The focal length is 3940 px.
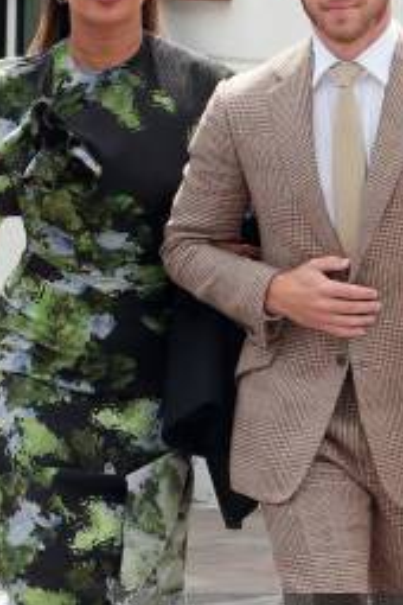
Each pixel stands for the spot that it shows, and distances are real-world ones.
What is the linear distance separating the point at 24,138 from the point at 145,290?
37cm

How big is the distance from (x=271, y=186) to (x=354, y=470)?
0.54 metres

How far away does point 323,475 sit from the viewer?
7.20m

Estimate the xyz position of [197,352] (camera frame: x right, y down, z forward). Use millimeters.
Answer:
(-7, 93, 7379)

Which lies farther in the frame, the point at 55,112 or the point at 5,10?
the point at 5,10

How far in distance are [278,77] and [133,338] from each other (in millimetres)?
602

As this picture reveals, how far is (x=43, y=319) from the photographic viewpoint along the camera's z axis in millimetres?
7506

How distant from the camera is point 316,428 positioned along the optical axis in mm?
7166

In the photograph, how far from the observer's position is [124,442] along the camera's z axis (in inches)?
298

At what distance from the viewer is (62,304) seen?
7.50 m

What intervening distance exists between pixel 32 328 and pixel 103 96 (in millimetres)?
468

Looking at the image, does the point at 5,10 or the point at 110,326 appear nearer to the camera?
the point at 110,326

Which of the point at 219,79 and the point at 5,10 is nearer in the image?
the point at 219,79

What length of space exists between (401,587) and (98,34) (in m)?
1.20

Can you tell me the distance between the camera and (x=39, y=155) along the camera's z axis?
7.52 metres

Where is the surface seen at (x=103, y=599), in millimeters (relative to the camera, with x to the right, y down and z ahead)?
(-188, 567, 7541)

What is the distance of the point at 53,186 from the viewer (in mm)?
7509

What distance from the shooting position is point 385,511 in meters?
7.31

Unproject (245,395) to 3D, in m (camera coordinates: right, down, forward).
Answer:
(0.08, 0.17, 7.33)

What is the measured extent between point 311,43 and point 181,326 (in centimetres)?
59

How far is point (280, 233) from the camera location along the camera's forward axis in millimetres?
7253
